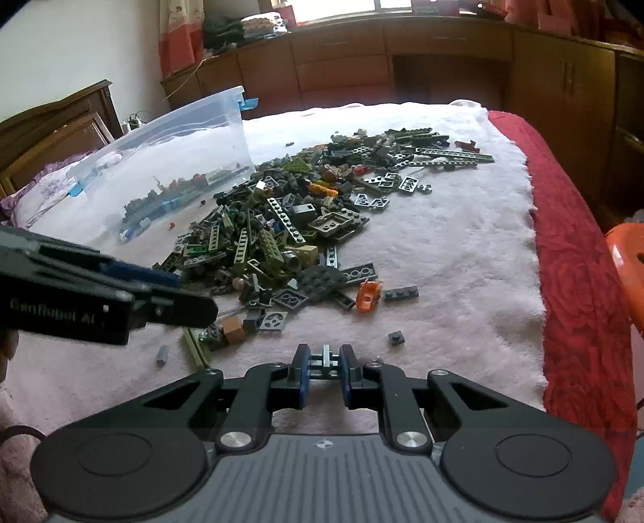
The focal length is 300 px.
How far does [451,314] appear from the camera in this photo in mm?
180

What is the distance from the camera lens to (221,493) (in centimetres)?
4.0

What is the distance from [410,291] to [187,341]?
16.1 cm

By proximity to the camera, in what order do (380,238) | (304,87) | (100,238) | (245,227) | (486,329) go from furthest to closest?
(304,87), (100,238), (245,227), (380,238), (486,329)

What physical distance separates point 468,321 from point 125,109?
2316 mm

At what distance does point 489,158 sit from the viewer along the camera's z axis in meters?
0.342

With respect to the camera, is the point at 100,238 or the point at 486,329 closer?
the point at 486,329

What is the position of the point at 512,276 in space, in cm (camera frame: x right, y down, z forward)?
(13.7, -0.3, 19.0)

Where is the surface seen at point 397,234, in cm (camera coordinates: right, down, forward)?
(6.2, -4.0, 25.1)

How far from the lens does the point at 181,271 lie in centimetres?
25.4

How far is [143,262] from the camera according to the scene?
30.5 centimetres

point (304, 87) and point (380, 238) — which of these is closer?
point (380, 238)

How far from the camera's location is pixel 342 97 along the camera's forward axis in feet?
4.504

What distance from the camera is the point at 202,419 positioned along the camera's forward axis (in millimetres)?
67

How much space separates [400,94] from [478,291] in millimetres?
1481

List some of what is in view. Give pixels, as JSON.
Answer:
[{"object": "clear bin", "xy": [169, 161]}]

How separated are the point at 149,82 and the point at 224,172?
82.59 inches

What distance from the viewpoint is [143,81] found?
1.507 meters
